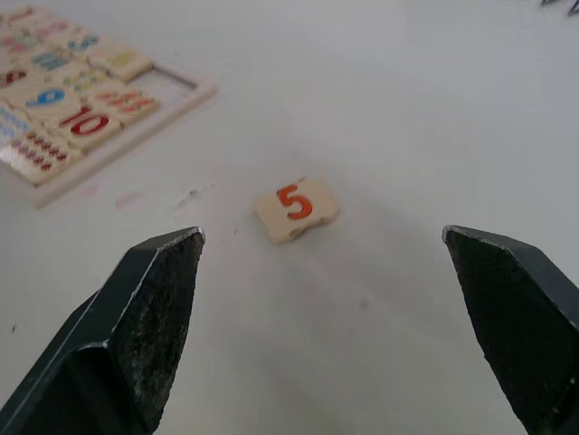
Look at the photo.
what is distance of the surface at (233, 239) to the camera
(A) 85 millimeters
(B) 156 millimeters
(B)

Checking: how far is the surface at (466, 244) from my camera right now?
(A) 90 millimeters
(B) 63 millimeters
(A)

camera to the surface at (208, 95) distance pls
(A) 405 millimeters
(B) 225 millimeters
(B)

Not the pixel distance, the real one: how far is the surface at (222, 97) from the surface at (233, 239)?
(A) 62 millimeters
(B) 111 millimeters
(B)

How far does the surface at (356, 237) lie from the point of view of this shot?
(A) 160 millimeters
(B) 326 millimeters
(A)

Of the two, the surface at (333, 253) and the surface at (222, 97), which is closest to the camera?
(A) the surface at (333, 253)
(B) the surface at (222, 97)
(A)

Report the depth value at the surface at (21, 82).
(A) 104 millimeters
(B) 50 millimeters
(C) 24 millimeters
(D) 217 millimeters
(D)

